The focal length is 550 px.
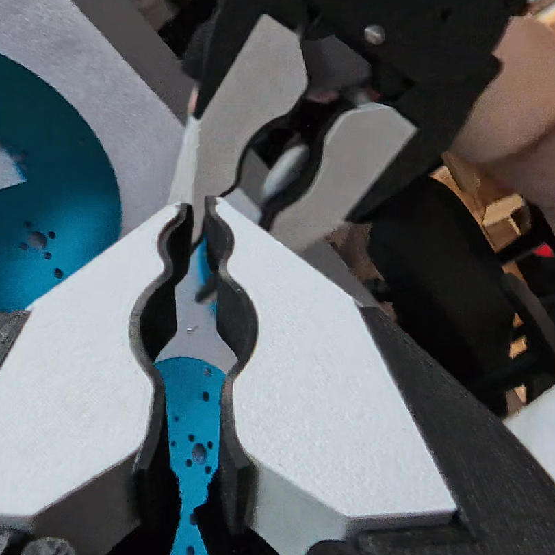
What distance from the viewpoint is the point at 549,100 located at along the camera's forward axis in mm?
370

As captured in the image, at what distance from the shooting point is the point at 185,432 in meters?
0.221

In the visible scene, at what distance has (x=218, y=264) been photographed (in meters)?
0.121

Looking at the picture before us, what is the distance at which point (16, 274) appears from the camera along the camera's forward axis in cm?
19.0

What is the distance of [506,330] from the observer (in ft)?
4.419
